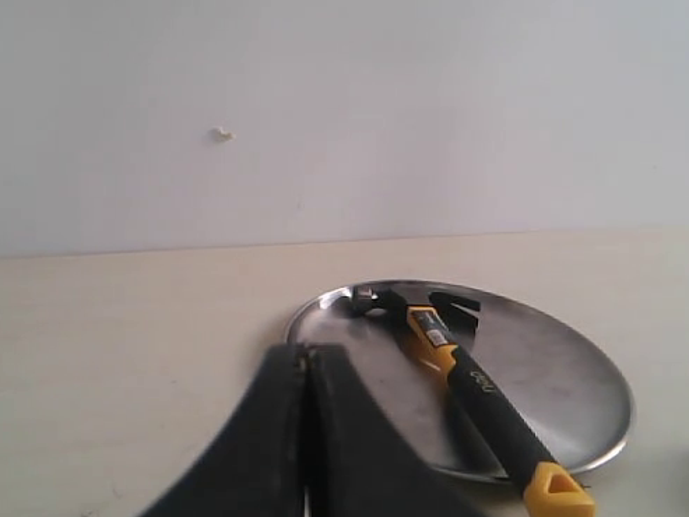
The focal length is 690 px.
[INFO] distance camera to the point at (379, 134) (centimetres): 74
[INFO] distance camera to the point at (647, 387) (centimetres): 57
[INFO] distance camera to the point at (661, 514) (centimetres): 44
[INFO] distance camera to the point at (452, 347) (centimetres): 52
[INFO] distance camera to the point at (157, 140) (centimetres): 66
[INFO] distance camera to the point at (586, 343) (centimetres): 60
